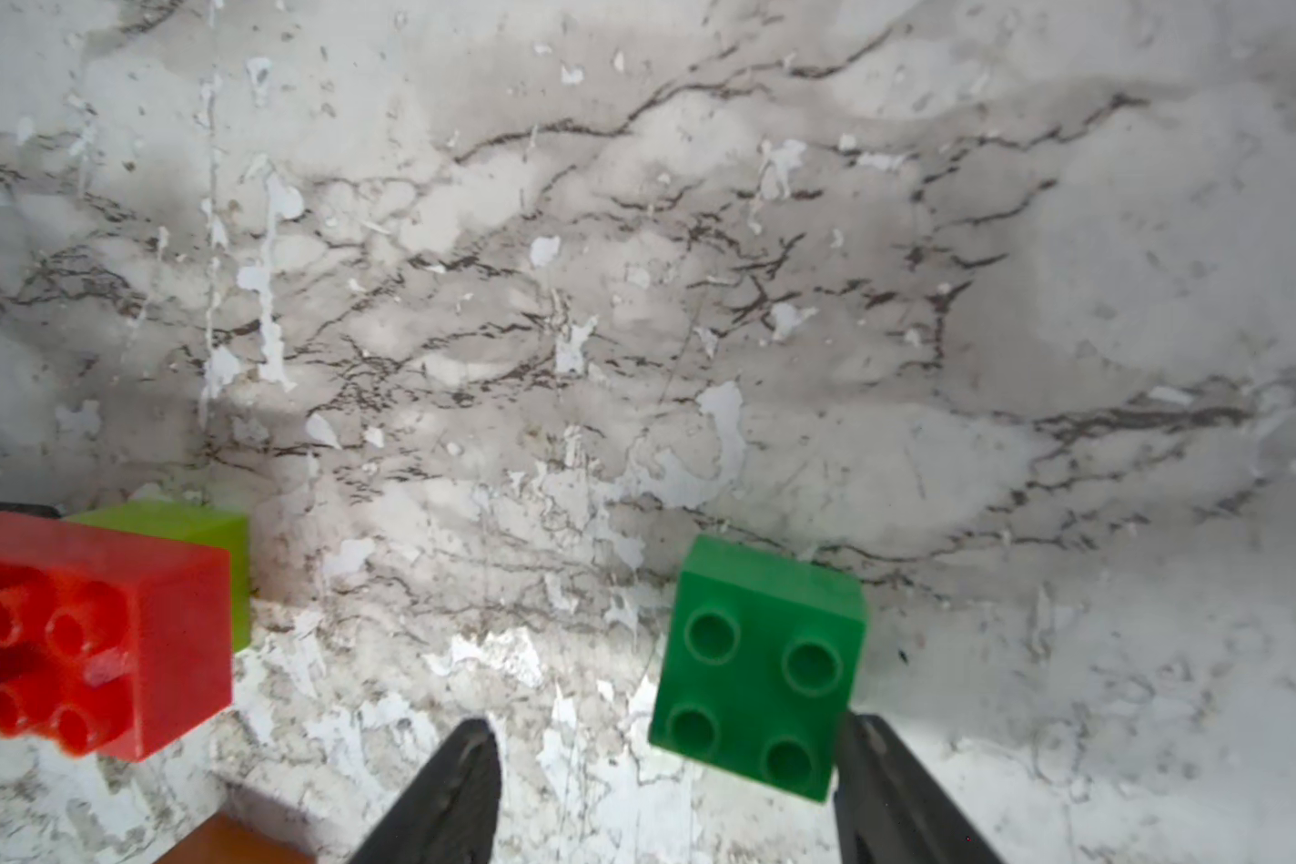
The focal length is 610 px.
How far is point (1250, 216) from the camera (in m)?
0.098
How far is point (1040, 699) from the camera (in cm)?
11.1
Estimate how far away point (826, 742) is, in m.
0.094
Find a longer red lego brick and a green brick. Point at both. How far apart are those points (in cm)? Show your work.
Longer red lego brick: at (81, 615), depth ≈ 10.2 cm
Green brick: at (767, 635), depth ≈ 9.5 cm
Difference in the image plane ≈ 11.3 cm
Depth difference = 10.2 − 9.5 = 0.7 cm
Total distance = √(difference in the image plane² + depth difference²) = √(11.3² + 0.7²) = 11.3 cm
